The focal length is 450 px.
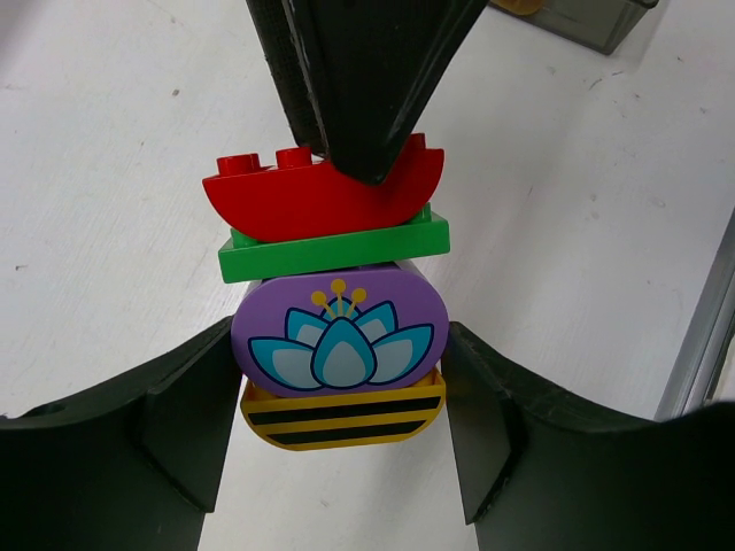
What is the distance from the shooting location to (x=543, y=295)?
1.197 feet

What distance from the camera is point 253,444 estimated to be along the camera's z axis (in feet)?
1.174

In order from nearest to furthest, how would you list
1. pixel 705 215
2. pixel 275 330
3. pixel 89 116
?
pixel 275 330 → pixel 705 215 → pixel 89 116

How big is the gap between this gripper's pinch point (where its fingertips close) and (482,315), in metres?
0.240

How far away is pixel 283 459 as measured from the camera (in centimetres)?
35.5

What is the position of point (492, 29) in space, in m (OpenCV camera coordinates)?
(0.120, -0.225, 0.402)

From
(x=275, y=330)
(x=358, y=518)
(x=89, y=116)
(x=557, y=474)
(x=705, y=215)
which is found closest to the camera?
(x=557, y=474)

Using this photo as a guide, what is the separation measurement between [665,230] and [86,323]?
490mm

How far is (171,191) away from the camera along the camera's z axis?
15.47 inches

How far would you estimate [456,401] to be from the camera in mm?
123

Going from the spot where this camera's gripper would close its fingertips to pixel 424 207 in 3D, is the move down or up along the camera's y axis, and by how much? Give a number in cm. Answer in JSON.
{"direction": "up", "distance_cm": 3.7}

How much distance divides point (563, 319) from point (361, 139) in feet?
1.059

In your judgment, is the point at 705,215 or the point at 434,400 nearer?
the point at 434,400

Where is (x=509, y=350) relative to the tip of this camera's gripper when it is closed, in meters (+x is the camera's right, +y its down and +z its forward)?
(0.126, 0.040, 0.210)

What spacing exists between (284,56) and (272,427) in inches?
4.29

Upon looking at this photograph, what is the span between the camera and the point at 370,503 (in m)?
0.348

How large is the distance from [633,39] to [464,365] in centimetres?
42.4

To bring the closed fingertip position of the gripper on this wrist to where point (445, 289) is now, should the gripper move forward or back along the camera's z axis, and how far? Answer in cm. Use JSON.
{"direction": "forward", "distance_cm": 22.0}

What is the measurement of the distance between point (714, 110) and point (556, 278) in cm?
20.3

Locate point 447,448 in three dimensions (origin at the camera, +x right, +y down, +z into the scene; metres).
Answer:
(0.069, 0.132, 0.351)

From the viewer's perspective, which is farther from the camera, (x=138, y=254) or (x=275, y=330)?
(x=138, y=254)

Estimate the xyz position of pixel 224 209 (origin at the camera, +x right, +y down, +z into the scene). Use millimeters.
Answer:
(-35, -18, 117)

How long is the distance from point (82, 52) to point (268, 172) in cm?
42.8

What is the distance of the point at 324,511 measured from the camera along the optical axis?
348 mm

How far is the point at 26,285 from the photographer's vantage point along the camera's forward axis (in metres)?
0.386

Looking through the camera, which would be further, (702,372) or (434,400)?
(702,372)

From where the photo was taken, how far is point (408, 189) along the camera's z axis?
120 millimetres
